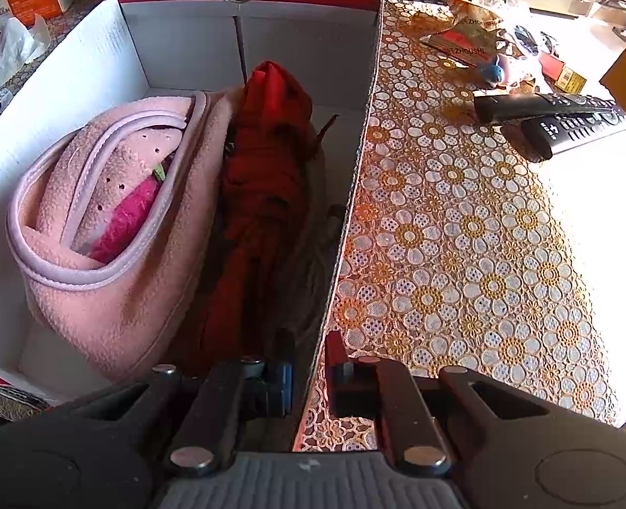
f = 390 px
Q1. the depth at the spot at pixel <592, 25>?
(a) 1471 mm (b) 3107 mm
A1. a

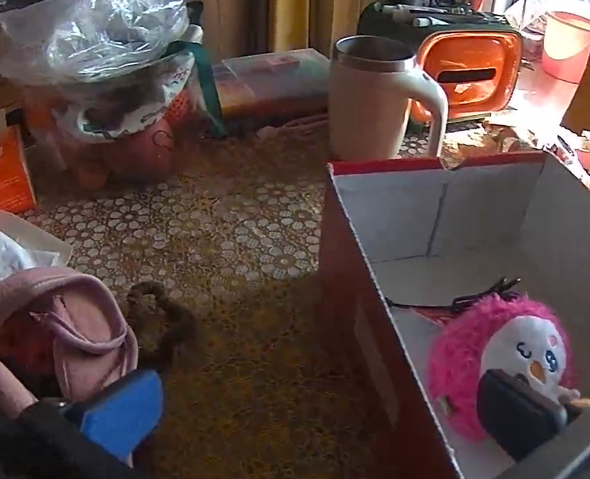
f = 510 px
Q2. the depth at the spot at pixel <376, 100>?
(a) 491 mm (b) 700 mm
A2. a

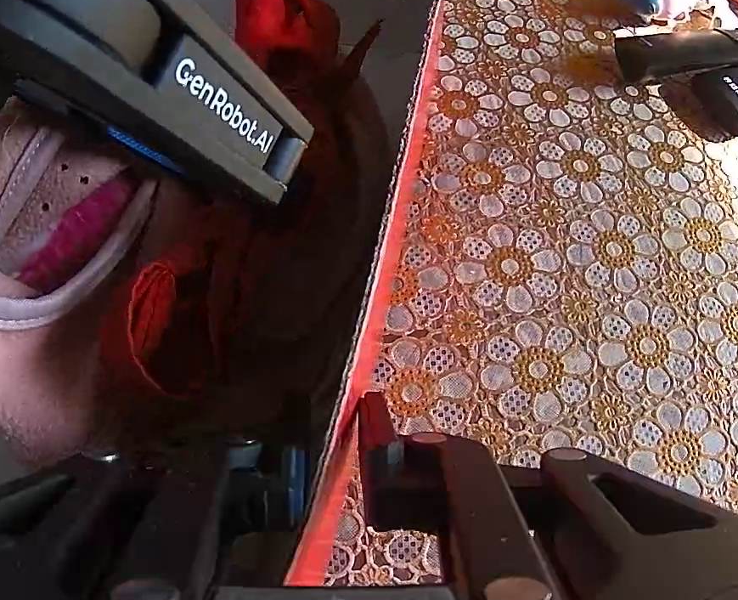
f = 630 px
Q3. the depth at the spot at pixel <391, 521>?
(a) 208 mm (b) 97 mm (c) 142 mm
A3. b

